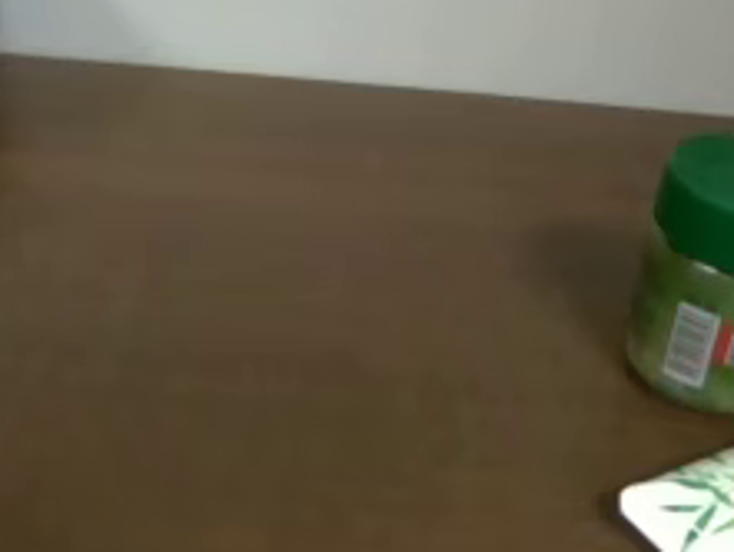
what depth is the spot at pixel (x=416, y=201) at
About 51.7 cm.

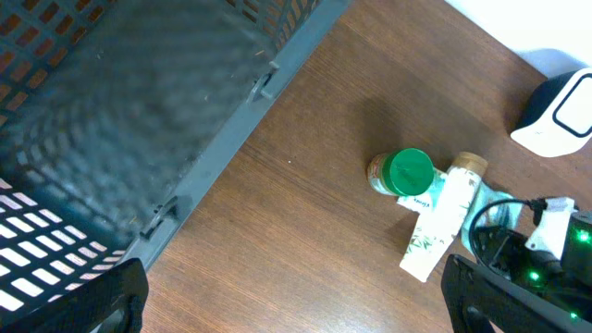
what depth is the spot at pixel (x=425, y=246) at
About 45.4 cm.

